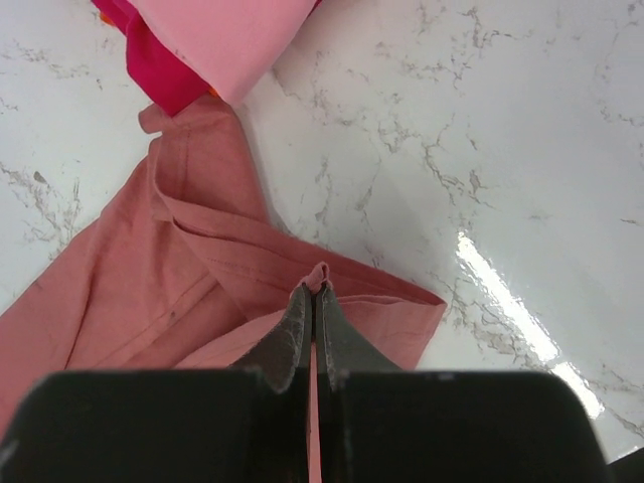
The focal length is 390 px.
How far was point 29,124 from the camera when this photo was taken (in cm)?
32.0

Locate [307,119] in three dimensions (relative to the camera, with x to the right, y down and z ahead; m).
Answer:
(-0.008, -0.081, 0.257)

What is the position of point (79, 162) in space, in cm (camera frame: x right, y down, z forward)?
(-18.9, -6.3, 30.7)

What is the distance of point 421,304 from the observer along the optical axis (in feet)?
0.758

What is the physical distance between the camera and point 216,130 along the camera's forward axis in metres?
0.266

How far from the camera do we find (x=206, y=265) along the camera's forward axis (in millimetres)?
265

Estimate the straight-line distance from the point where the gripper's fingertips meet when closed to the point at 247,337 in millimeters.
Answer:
121

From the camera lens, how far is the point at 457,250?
23.5cm

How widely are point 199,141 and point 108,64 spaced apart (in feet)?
0.351

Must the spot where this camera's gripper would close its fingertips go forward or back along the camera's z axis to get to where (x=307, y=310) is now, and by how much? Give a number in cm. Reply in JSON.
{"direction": "back", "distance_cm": 3.1}

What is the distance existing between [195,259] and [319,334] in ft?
0.651

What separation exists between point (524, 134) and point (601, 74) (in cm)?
4.8

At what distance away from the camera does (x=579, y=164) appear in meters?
0.217

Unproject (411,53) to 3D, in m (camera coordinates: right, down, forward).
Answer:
(0.055, -0.115, 0.238)

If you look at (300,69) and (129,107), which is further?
(129,107)

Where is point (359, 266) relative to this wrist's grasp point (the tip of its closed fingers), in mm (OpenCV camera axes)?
(26, -6, 94)

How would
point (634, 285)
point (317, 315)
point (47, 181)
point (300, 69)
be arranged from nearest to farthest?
point (317, 315)
point (634, 285)
point (300, 69)
point (47, 181)

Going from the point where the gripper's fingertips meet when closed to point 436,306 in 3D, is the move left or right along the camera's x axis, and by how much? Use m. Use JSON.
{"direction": "right", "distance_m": 0.071}

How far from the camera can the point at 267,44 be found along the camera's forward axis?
0.628 ft

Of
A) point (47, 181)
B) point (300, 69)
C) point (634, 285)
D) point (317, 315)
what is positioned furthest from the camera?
point (47, 181)

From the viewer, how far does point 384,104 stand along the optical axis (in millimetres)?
244

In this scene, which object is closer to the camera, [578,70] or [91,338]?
[578,70]

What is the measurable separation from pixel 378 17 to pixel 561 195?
15.3 cm

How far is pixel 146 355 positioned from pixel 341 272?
16.6cm

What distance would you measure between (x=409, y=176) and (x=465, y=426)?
0.727 ft

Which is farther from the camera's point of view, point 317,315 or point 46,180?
point 46,180

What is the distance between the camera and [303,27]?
25.6cm
